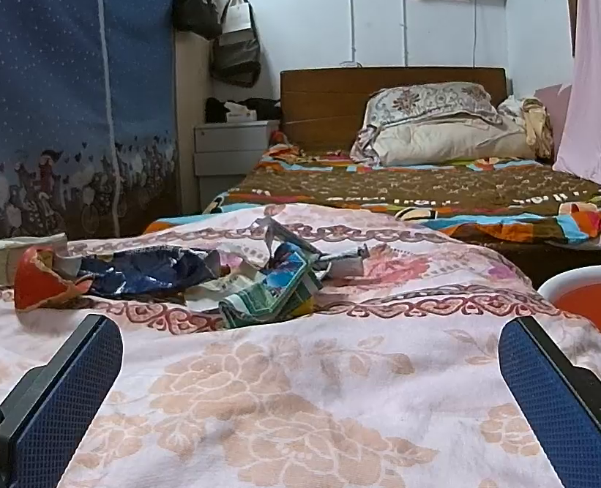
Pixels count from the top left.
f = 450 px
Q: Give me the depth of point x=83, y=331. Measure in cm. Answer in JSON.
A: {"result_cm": 9.8}
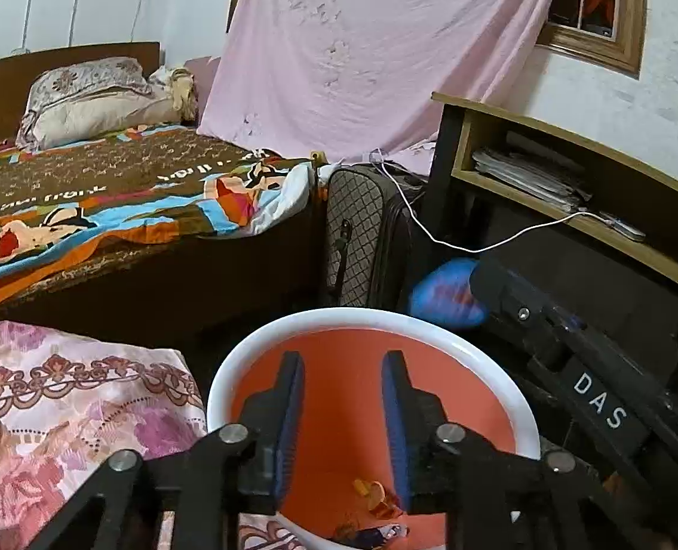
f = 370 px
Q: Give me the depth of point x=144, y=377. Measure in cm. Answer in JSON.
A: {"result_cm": 22.0}
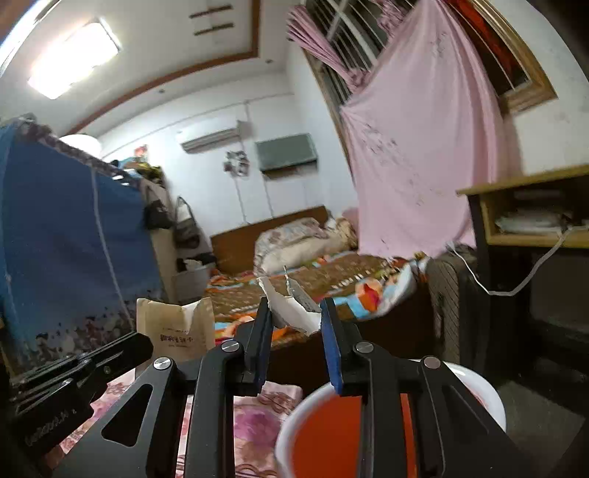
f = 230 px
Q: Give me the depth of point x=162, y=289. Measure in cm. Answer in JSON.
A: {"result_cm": 176.0}
